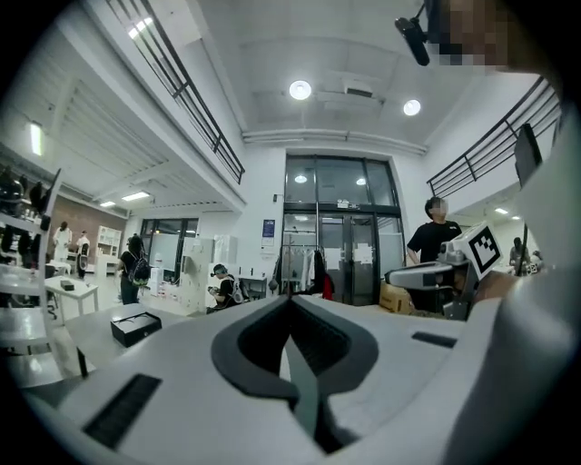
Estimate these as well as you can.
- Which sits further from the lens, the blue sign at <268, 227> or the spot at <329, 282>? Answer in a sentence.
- Of the spot at <329, 282> and the blue sign at <268, 227>, the one sitting further away is the blue sign at <268, 227>.
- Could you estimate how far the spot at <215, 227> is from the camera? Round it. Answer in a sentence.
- In this image, the depth of the spot at <215, 227> is roughly 367 centimetres.
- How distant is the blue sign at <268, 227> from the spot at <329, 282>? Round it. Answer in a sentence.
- The distance of the spot at <329, 282> from the blue sign at <268, 227> is about 204 centimetres.
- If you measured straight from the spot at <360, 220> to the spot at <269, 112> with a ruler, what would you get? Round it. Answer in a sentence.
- The real-world distance between the spot at <360, 220> and the spot at <269, 112> is approximately 429 centimetres.
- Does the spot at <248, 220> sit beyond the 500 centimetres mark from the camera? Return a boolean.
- false
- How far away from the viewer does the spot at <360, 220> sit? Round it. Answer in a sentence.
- In camera coordinates, the spot at <360, 220> has a depth of 373 centimetres.
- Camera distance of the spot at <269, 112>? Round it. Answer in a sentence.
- The distance from the camera to the spot at <269, 112> comes out to 340 centimetres.
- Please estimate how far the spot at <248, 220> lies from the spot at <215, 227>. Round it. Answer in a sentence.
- The Euclidean distance from the spot at <248, 220> to the spot at <215, 227> measures 102 centimetres.
